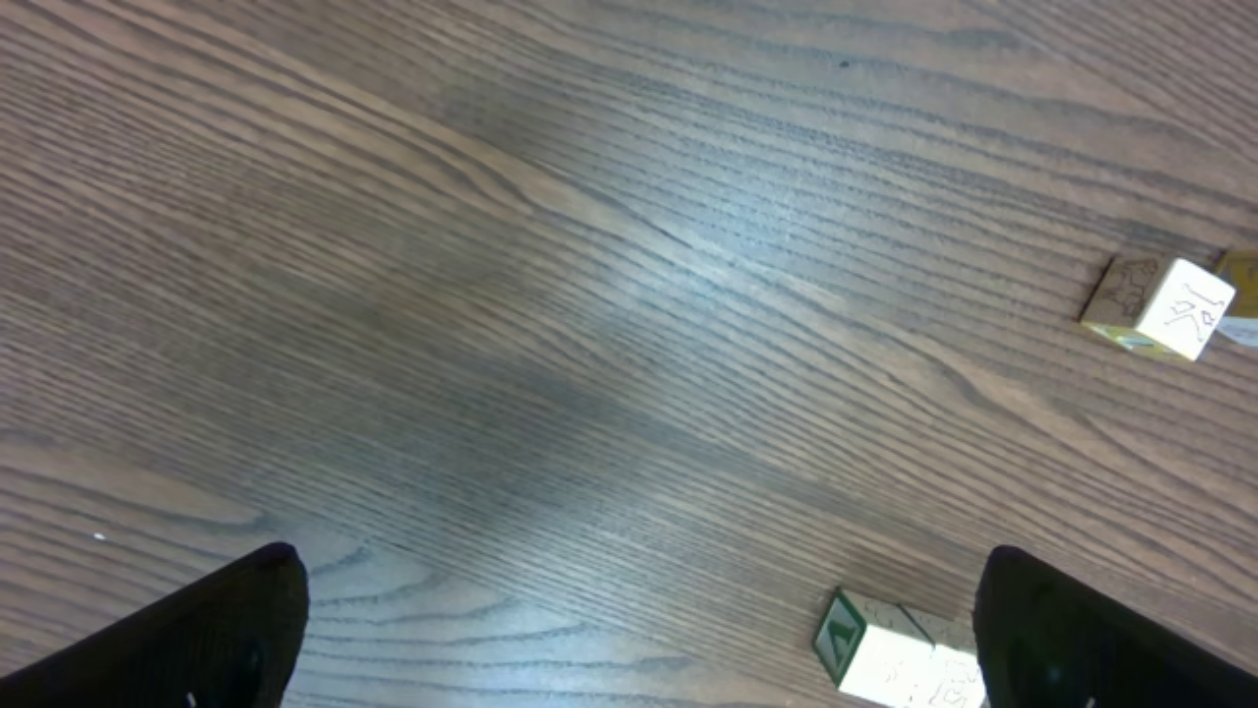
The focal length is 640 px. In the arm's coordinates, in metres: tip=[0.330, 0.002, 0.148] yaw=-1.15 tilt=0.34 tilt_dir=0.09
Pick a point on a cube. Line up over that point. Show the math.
Cube: pixel (901, 667)
Going straight down, the gripper lands at: (582, 387)
Error right in the image: about 0.124 m
Error up in the image: about -0.108 m
Image right, in the arm's axes = (cos(yaw), sin(yaw)) = (cos(-1.15), sin(-1.15)) = (0.408, -0.913)
Image up, in the arm's axes = (-sin(yaw), cos(yaw)) = (0.913, 0.408)
Move = error right * image right + error up * image up = 0.124 * (0.408, -0.913) + (-0.108) * (0.913, 0.408) = (-0.048, -0.157) m
New position = tip + move = (0.330, 0.002) + (-0.048, -0.157) = (0.282, -0.155) m
Length of the move = sqrt((-0.048)^2 + (-0.157)^2) = 0.164 m
Lined up before the move (within 0.02 m)? 0.164 >= 0.02, so no
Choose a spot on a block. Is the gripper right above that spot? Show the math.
Block: pixel (1154, 311)
Going straight down, the gripper lands at: (582, 387)
Error right in the image: about 0.212 m
Error up in the image: about 0.032 m
Image right, in the arm's axes = (cos(yaw), sin(yaw)) = (cos(-1.15), sin(-1.15)) = (0.408, -0.913)
Image up, in the arm's axes = (-sin(yaw), cos(yaw)) = (0.913, 0.408)
Move = error right * image right + error up * image up = 0.212 * (0.408, -0.913) + 0.032 * (0.913, 0.408) = (0.116, -0.180) m
New position = tip + move = (0.330, 0.002) + (0.116, -0.180) = (0.446, -0.178) m
Length of the move = sqrt(0.116^2 + (-0.180)^2) = 0.214 m
Lined up (within 0.02 m)? 0.214 >= 0.02, so no
